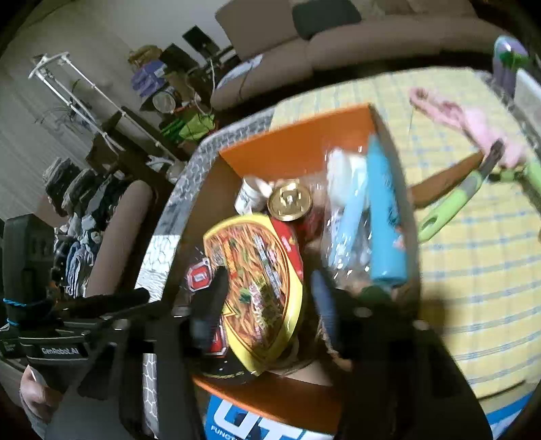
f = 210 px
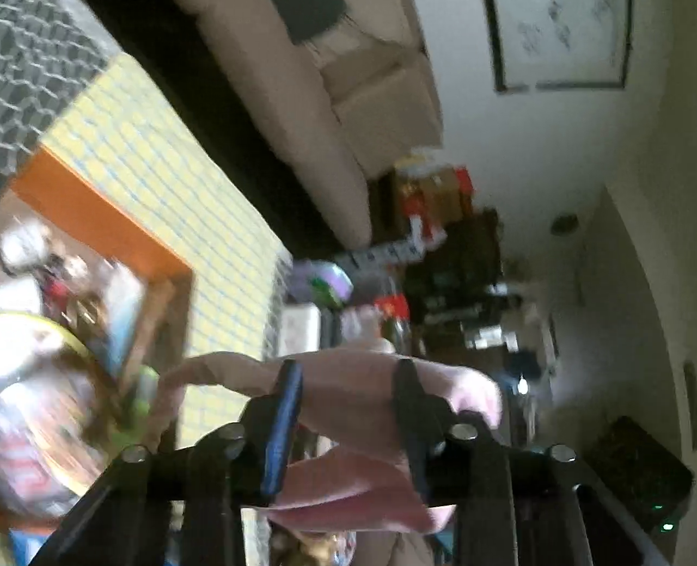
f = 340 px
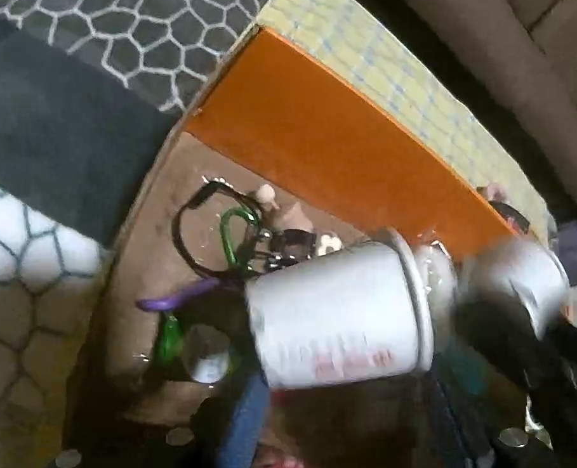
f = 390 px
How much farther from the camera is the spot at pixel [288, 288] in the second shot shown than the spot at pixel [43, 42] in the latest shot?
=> 58.7 centimeters.
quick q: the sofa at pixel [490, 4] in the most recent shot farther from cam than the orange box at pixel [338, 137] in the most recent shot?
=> Yep.
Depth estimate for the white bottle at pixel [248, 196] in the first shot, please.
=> 28.8 centimeters.
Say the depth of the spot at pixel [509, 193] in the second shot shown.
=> 238.7 centimeters.
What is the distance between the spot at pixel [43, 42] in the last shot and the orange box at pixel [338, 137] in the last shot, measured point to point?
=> 20.2 centimeters.
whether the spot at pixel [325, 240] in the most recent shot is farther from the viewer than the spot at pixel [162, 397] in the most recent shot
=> Yep.
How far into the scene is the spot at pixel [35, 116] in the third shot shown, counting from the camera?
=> 18.5 centimeters.
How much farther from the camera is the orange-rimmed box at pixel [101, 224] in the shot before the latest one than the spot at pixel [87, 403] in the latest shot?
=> 11.5 centimeters.
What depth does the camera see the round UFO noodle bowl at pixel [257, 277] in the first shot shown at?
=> 16.7 centimeters.
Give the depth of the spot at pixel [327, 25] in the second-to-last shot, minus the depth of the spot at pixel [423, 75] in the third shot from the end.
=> 72.6 centimeters.
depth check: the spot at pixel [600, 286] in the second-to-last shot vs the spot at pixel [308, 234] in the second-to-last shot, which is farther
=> The spot at pixel [600, 286] in the second-to-last shot.
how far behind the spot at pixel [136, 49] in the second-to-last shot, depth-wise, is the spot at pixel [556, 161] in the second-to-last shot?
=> 138.5 centimeters.
